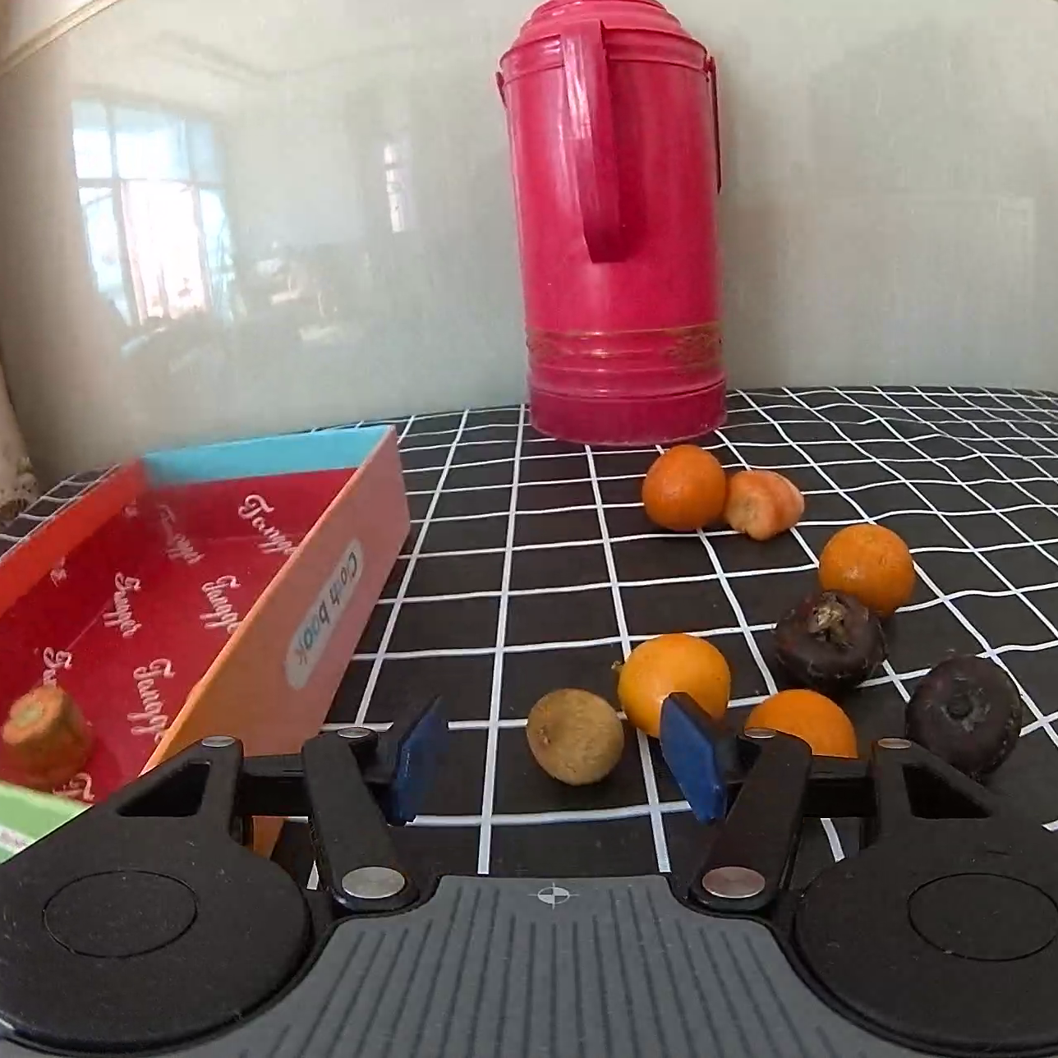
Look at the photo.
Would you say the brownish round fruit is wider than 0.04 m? no
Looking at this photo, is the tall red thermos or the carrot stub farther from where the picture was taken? Of the tall red thermos and the carrot stub, the one farther from the camera is the tall red thermos.
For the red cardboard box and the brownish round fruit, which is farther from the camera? Given the red cardboard box and the brownish round fruit, the farther one from the lens is the red cardboard box.
